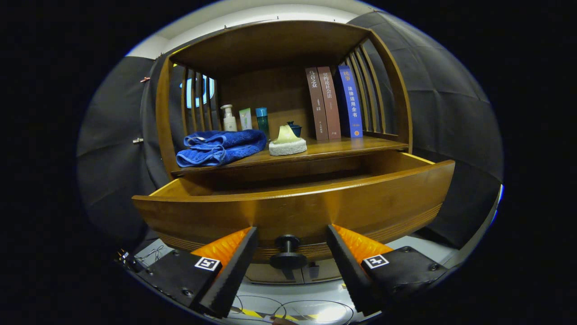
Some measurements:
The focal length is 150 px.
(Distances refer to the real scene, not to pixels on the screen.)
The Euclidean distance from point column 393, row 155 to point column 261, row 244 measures 30.9 centimeters.
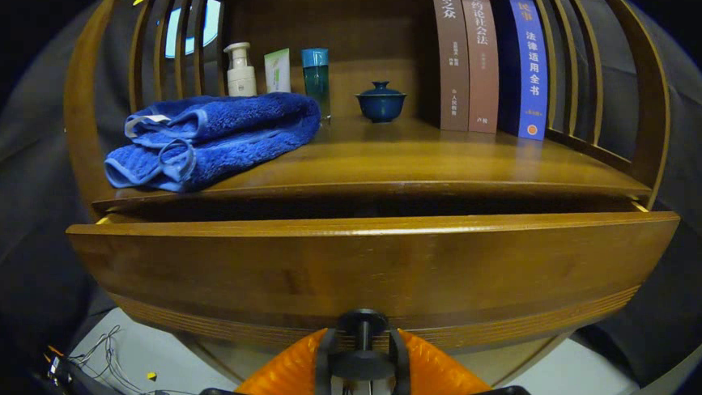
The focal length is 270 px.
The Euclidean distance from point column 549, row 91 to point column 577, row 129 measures 8.2 centimeters.
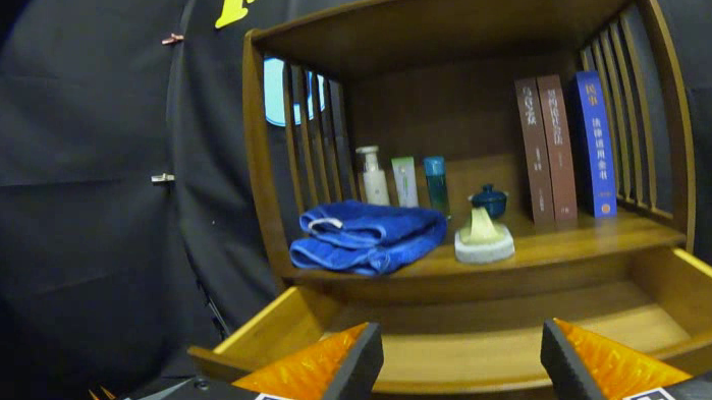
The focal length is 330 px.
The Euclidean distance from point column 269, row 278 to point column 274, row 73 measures 90.9 centimeters.
